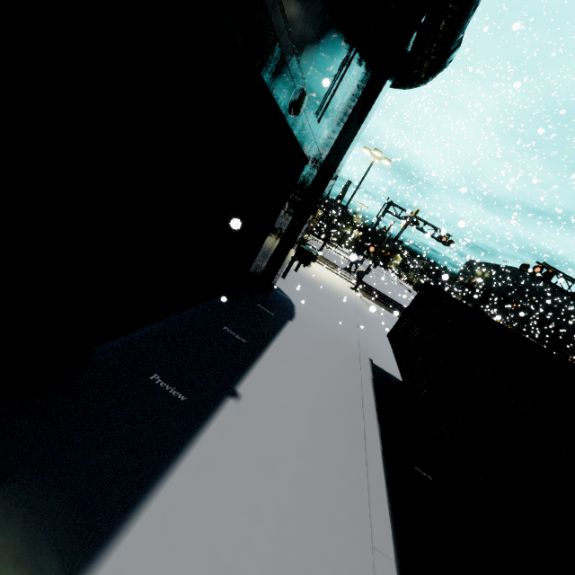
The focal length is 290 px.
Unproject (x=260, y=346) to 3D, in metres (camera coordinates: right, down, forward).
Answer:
(-0.65, 1.43, 7.00)

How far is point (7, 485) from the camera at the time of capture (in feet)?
8.21

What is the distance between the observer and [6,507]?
2.37m

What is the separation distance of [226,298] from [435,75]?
8.93 metres

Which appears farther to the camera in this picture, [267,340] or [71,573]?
[267,340]

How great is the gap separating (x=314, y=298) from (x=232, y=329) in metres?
7.37

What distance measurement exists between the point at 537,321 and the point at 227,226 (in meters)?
74.4

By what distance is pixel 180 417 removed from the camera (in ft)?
13.1

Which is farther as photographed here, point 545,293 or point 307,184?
point 545,293

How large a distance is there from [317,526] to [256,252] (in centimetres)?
617

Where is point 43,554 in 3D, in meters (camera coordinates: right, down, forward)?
(-1.91, 2.10, 2.25)

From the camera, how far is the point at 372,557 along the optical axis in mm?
3672

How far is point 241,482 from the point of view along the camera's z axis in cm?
364

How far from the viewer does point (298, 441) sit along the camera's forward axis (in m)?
4.81

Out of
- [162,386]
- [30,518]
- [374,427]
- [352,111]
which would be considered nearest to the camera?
[30,518]

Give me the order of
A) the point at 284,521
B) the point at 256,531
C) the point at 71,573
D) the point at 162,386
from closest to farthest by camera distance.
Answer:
1. the point at 71,573
2. the point at 256,531
3. the point at 284,521
4. the point at 162,386

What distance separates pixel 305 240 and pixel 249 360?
20.5m

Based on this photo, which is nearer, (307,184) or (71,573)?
(71,573)

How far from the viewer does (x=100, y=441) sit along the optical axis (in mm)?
3189

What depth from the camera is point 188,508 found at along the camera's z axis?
3.06m

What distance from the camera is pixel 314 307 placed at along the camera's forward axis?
1255cm

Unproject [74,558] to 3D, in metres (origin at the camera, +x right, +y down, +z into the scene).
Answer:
(-1.72, 2.19, 2.32)

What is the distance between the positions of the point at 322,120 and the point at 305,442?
7038 millimetres
